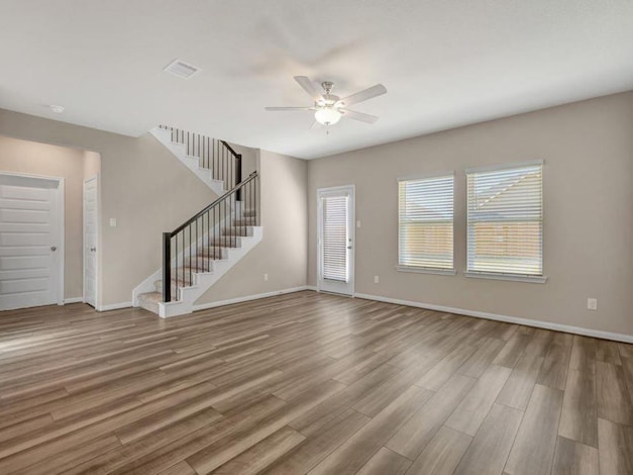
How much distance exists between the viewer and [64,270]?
5.75 m

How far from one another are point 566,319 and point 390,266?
2.52 meters

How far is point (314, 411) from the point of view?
226 centimetres

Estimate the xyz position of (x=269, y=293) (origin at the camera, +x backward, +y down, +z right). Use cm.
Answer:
(-628, 108, -92)

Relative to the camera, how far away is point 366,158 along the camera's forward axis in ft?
19.8

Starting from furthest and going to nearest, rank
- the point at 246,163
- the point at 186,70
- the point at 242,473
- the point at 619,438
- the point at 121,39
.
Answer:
the point at 246,163 → the point at 186,70 → the point at 121,39 → the point at 619,438 → the point at 242,473

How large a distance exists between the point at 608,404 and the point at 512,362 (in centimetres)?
80

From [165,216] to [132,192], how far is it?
0.66 m

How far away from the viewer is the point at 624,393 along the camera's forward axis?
252 centimetres

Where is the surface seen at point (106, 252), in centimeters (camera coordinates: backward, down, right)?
(-513, 23, -331)

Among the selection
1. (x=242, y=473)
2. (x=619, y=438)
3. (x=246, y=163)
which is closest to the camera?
(x=242, y=473)

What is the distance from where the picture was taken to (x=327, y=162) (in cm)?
667

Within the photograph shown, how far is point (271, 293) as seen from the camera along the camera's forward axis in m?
6.32

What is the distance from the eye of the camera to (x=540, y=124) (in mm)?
4188

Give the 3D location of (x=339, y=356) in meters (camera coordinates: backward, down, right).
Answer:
(-3.26, 1.19, 0.23)

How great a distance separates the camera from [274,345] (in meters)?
3.58

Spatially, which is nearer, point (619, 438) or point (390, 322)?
point (619, 438)

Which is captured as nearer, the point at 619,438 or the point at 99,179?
the point at 619,438

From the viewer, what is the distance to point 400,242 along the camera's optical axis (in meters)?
5.57

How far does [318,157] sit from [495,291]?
13.4 ft

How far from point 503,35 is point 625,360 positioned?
10.6 ft

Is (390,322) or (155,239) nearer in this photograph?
(390,322)

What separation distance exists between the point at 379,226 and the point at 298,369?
3.45 m
